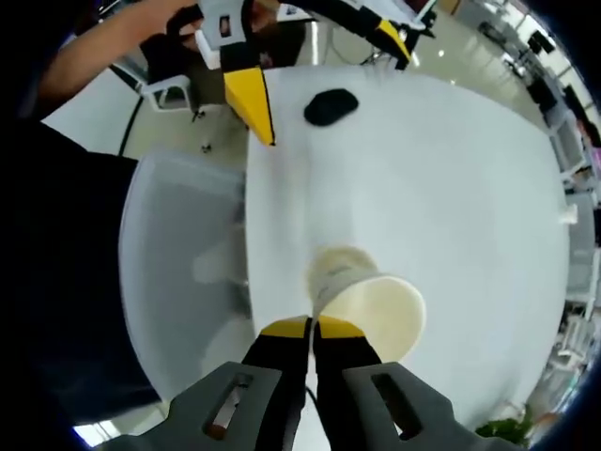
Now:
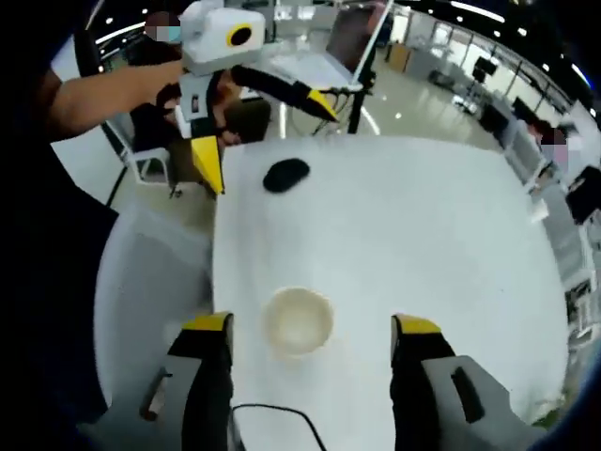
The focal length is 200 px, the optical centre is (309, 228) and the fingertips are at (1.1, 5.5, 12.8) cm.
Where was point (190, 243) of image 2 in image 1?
[220, 181]
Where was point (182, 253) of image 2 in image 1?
[211, 190]
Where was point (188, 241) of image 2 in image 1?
[218, 179]
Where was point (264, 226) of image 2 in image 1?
[305, 164]
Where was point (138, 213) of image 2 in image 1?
[160, 161]
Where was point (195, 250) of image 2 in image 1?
[226, 186]
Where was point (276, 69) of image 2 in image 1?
out of view
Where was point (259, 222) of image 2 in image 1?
[299, 158]
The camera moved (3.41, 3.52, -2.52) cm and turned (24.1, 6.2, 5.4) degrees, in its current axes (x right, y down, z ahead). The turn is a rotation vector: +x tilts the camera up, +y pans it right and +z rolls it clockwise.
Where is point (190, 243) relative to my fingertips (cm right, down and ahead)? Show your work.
In image 1: (220, 181)
Lens distortion: too large to triangulate
Depth ≈ 28.5 cm
Right of the camera ≈ -19.7 cm
Down from the camera ≈ 2.5 cm
Offset = (right, down, depth) − fingertips = (-19.7, 2.5, 28.5) − (1.1, 5.5, 12.8) = (-20.8, -3.0, 15.7) cm
Is that point where the fingertips would close? no
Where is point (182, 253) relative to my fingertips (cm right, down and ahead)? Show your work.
In image 1: (211, 190)
Lens distortion: too large to triangulate
Depth ≈ 26.9 cm
Right of the camera ≈ -20.2 cm
Down from the camera ≈ 3.9 cm
Offset = (right, down, depth) − fingertips = (-20.2, 3.9, 26.9) − (1.1, 5.5, 12.8) = (-21.3, -1.6, 14.1) cm
Is that point where the fingertips would close? no
